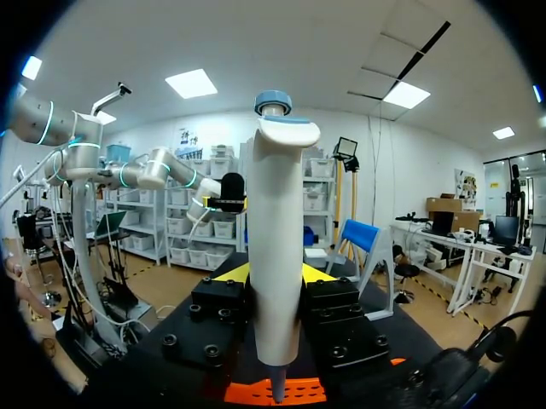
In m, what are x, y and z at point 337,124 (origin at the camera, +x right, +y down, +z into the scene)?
(1.005, -1.247, 2.697)

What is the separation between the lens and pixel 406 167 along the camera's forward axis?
2.628m

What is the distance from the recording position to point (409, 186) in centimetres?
262.1

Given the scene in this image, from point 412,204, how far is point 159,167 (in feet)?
11.743

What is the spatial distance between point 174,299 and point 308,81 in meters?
3.070

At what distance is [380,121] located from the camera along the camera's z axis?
265.4 cm

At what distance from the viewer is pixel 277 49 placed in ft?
4.621

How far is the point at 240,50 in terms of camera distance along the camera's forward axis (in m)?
1.408

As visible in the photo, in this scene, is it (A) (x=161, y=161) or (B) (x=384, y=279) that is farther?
(B) (x=384, y=279)

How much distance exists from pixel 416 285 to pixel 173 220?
137.11 inches

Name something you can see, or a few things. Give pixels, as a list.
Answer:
- pipette (277, 247)

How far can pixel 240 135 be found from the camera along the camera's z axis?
2.770m

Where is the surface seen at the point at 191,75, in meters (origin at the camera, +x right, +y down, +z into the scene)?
(-1.075, -1.566, 1.676)

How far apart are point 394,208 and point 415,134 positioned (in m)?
1.633

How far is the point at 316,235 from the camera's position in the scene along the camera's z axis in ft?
7.449

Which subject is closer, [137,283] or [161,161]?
[161,161]

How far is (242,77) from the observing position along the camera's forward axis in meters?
1.936

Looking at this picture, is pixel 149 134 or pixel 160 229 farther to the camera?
pixel 149 134
